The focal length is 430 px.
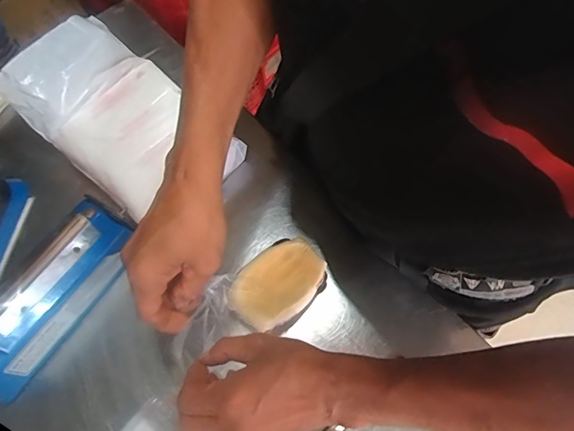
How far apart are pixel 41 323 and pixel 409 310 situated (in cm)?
38.4

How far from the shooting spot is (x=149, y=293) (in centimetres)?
34.0

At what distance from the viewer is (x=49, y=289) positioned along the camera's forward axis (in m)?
0.433

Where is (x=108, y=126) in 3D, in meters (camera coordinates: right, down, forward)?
(-0.212, -0.106, 0.519)

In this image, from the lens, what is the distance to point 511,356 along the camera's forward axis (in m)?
0.295

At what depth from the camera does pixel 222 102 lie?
336 mm

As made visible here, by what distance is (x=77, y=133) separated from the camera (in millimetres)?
519

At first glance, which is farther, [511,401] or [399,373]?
[399,373]

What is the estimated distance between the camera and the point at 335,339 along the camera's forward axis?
47.0cm

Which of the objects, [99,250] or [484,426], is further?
[99,250]

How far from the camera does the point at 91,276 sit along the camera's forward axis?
0.465 meters

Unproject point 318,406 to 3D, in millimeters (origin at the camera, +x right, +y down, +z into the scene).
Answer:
(24, 143, 325)

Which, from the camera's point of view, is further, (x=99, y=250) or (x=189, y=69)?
(x=99, y=250)

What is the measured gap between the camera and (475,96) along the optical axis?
19.6cm

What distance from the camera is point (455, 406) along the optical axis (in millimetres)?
288

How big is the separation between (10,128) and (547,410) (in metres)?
0.682

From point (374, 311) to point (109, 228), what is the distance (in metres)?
0.300

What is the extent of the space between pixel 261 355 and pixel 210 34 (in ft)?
0.814

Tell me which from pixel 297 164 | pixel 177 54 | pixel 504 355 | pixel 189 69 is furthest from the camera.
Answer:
pixel 177 54

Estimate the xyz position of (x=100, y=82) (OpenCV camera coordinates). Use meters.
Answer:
(-0.227, -0.163, 0.533)

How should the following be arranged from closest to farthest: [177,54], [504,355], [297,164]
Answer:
[504,355] < [297,164] < [177,54]

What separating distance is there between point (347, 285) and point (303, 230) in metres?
0.083

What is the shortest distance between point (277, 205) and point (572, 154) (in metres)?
0.385
